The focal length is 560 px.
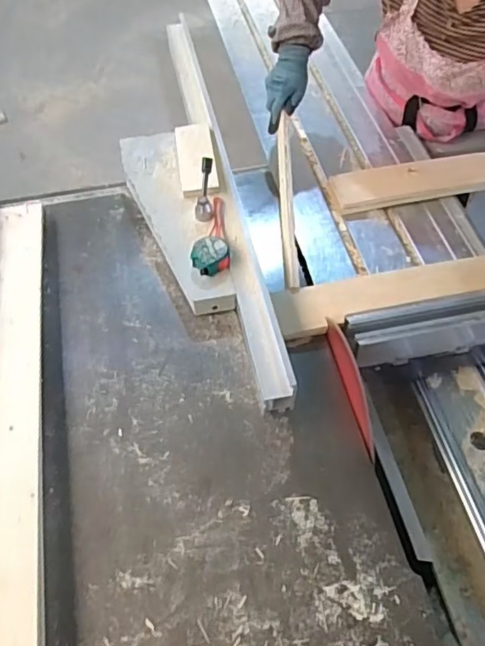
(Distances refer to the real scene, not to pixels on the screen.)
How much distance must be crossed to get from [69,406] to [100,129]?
1.691 m

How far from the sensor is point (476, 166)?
1119mm

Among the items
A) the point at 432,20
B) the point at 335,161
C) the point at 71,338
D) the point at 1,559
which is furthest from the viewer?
the point at 335,161

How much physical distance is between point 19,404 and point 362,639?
0.549 meters

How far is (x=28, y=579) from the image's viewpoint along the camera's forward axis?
0.655 m

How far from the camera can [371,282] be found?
989 millimetres

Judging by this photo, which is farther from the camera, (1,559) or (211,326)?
(211,326)

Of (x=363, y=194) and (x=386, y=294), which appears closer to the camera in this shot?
(x=386, y=294)

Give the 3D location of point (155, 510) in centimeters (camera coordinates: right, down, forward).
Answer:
(-11.8, 25.6, 76.4)

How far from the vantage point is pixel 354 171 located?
3.767ft

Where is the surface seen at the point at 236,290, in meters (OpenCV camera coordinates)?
(-0.010, -0.055, 0.922)

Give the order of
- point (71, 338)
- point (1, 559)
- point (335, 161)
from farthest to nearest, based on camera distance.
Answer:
point (335, 161)
point (71, 338)
point (1, 559)

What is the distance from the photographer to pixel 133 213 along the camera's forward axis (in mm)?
1080

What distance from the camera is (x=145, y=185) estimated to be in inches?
41.31

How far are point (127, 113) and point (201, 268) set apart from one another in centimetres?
163.0

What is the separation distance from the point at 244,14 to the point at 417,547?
1.377 m

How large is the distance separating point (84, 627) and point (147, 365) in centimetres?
37.4

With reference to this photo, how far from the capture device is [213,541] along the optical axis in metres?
0.742

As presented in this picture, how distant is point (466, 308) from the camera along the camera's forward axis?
0.900 meters

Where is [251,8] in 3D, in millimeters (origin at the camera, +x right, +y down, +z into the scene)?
(24, -860, 1512)

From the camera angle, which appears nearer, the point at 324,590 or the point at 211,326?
the point at 324,590

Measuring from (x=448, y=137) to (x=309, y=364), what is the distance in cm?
72.0

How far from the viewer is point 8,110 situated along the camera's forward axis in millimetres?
2177
